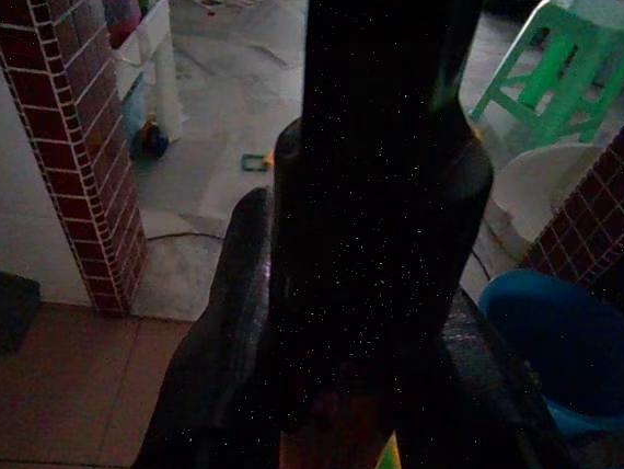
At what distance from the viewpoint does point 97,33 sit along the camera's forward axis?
1.957 ft

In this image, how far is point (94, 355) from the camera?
0.789 metres

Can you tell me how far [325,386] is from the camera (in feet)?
0.216

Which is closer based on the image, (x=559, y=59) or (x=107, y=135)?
(x=107, y=135)

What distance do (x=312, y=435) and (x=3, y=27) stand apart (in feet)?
1.870

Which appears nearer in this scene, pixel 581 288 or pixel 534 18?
pixel 581 288

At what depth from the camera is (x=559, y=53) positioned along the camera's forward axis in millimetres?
1452

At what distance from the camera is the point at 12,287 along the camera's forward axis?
0.789m

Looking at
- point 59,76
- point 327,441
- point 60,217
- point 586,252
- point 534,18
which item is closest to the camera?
point 327,441

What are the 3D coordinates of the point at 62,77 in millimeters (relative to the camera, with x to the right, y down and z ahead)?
(-293, -185, 513)

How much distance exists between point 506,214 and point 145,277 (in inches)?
33.64

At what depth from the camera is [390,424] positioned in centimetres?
7.5

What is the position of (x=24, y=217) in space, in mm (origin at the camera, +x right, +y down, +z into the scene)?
(-449, -26, 678)

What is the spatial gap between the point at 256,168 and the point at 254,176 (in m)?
0.038

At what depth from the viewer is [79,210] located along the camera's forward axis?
652 millimetres

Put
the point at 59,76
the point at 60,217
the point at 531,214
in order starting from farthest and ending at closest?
the point at 531,214
the point at 60,217
the point at 59,76

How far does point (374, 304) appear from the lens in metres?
0.057

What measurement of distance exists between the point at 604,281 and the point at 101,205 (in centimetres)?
85.6

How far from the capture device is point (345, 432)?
7.4 centimetres

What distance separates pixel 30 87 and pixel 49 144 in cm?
8.0

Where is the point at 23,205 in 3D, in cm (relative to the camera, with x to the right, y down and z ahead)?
(-43.8, -4.4, 66.0)

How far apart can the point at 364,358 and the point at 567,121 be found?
4.858 ft
